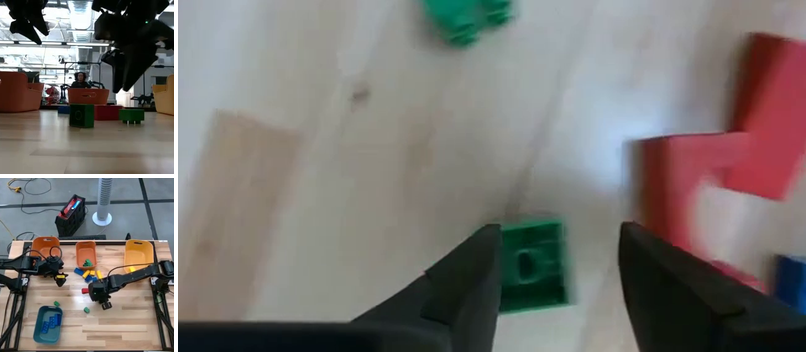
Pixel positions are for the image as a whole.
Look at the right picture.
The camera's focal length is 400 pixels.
(1) In this photo, does the small green block @ (533, 265) lie less than 20 cm from the point the shot was taken from?
Solution: Yes
(2) Tell me the distance between the camera and the point at (607, 130). Answer in cm.
Solution: 16.2 cm
(3) What's the distance from my viewpoint to the point at (456, 2) (cm)?
Solution: 13.4 cm
(4) What's the camera depth reading for the point at (255, 213) (cm)?
Solution: 17.4 cm
(5) What distance separates the point at (617, 305) from the camera (cm)?
Solution: 16.5 cm
(6) Checking: how far is the point at (689, 11) from my camera right now (cm)?
Solution: 15.8 cm
